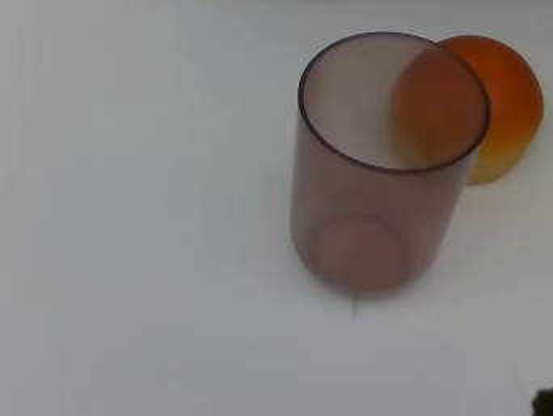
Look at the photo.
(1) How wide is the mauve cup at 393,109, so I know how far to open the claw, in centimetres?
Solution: My estimate is 6.5 cm.
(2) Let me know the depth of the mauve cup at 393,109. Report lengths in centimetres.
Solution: 40.6 cm from the camera.
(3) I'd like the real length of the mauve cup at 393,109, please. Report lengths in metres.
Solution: Around 0.110 m long.
